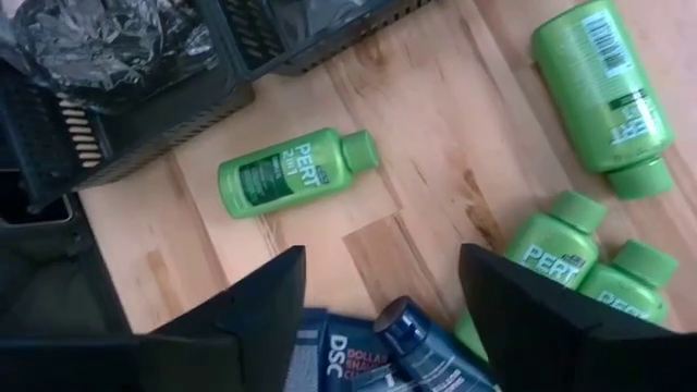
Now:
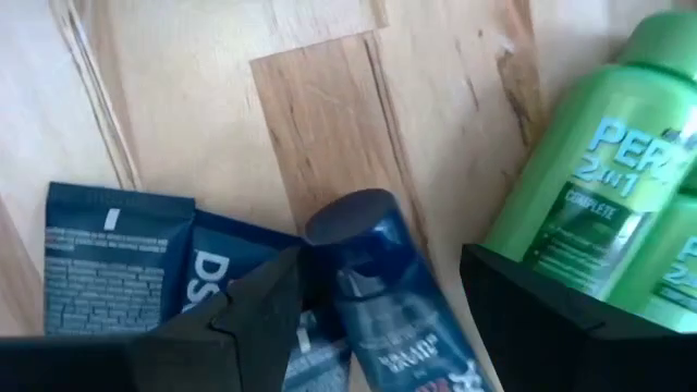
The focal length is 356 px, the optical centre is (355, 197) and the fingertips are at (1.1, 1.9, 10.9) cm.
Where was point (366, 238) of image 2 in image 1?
[398, 323]
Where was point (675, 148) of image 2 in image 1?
[569, 265]
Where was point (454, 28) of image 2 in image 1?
[438, 201]
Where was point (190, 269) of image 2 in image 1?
[328, 345]
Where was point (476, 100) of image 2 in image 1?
[460, 234]
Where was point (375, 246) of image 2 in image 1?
[402, 326]
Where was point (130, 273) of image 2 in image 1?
[302, 349]
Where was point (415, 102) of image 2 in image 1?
[426, 241]
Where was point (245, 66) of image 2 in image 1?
[340, 240]
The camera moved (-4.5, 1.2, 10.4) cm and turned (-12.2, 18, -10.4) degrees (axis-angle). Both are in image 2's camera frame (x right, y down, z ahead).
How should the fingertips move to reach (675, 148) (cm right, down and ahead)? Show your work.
Match in image 1: (569, 265)
Lens distortion: small
With the camera's turn undone = (569, 265) rotated by (12.2, -18, 10.4) degrees = (428, 208)
Disparity in x = 428 - 675 = -247 px
Pixels from centre = 428 - 355 = 73 px
Depth = (focal length * move right - pixels from centre * move ahead) / disparity = (356 * (-4.5) - 73 * 10.4) / (-247) = (-1602 - 759.2) / (-247) = -2361.2 / (-247) = 9.6 cm
Right of the camera = (x - centre x) * depth / focal length = (675 - 355) * 9.6 / 356 = 8.6 cm
Down from the camera = (y - centre y) * depth / focal length = (148 - 197) * 9.6 / 356 = -1.3 cm
From the fingertips = (right, down, depth) - fingertips = (8.6, -1.3, 9.6) - (1.1, 1.9, 10.9) = (7.5, -3.2, -1.3) cm
Between the fingers? no
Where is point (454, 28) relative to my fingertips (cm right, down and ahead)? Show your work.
Match in image 1: (438, 201)
Lens distortion: small
With the camera's turn undone = (438, 201) rotated by (12.2, -18, 10.4) degrees = (330, 130)
Disparity in x = 330 - 454 = -124 px
Pixels from centre = 330 - 355 = -25 px
Depth = (focal length * move right - pixels from centre * move ahead) / disparity = (356 * (-4.5) - (-25) * 10.4) / (-124) = (-1602 - (-260)) / (-124) = -1342 / (-124) = 10.8 cm
Right of the camera = (x - centre x) * depth / focal length = (454 - 355) * 10.8 / 356 = 3.0 cm
Down from the camera = (y - centre y) * depth / focal length = (28 - 197) * 10.8 / 356 = -5.1 cm
From the fingertips = (right, down, depth) - fingertips = (3.0, -5.1, 10.8) - (1.1, 1.9, 10.9) = (1.9, -7.0, -0.1) cm
Between the fingers? no
